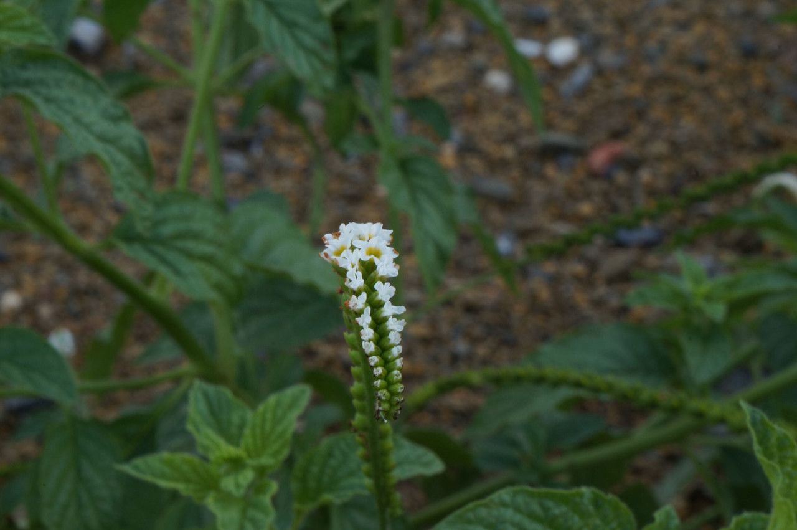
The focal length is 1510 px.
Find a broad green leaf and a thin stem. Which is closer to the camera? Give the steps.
Broad green leaf: at (543, 512), depth ≈ 23.7 cm
Thin stem: at (40, 161), depth ≈ 31.3 cm
Depths: 23.7 < 31.3
Answer: broad green leaf
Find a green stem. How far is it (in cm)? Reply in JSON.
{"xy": [582, 382], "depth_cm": 30.4}
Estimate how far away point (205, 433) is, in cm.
26.1
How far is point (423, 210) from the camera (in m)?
0.344
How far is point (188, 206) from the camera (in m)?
0.309
